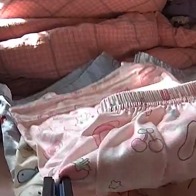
**Question:** Given the pink printed pants @ (152, 135) and the spot at (193, 70), return the one closer to the camera.
**Answer:** the pink printed pants @ (152, 135)

**Question:** So how far away from us is the spot at (142, 41) in this picture?
**Answer:** 53.3 centimeters

**Question:** Depth check: which is nearer the camera, the spot at (160, 163) or the pink checked quilt @ (82, 33)?
**Answer:** the spot at (160, 163)

**Question:** The spot at (11, 108) vs the spot at (104, 182): is the first one nearer the camera? (yes/no)
**Answer:** no

**Question:** Camera distance of the spot at (141, 86)?
**Answer:** 34.7 centimeters

